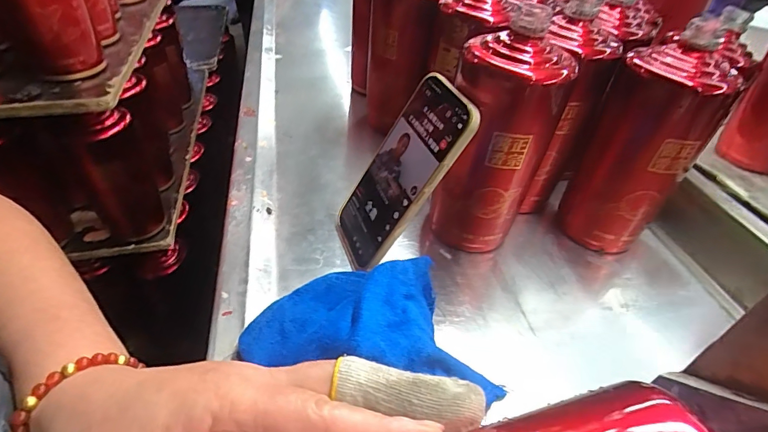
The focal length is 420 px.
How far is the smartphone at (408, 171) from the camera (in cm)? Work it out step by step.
Edge pixels: (462, 94), (349, 264)
Real size parallel to the image plane ≈ 16.5 cm
Size in the image = √((462 - 349)² + (264 - 94)²) = 204 px
Depth = focal length · real size / size in the image = 420 · 16.5 / 204 = 34.0 cm
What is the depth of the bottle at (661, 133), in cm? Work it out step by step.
Edge pixels: (719, 16), (569, 238)
Real size parallel to the image plane ≈ 23.0 cm
Size in the image = √((719 - 569)² + (238 - 16)²) = 268 px
Depth = focal length · real size / size in the image = 420 · 23.0 / 268 = 36.0 cm
